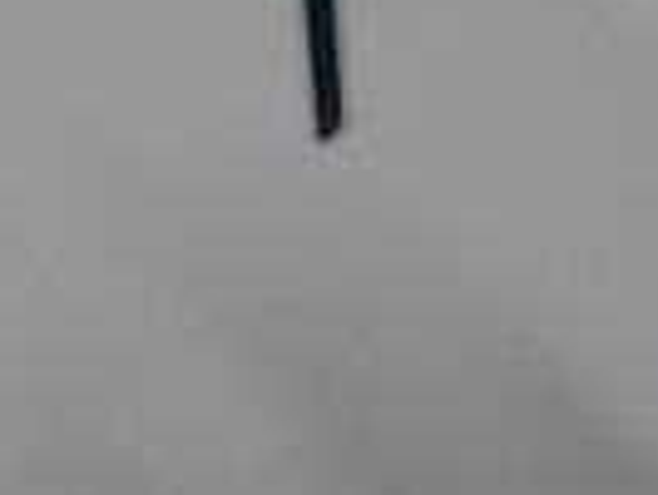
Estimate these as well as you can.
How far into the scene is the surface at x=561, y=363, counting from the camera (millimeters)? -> 178
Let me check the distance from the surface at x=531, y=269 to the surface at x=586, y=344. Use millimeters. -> 17
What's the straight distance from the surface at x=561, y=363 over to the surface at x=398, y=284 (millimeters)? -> 30
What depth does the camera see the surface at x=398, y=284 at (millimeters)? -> 186
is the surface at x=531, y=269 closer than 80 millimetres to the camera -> No
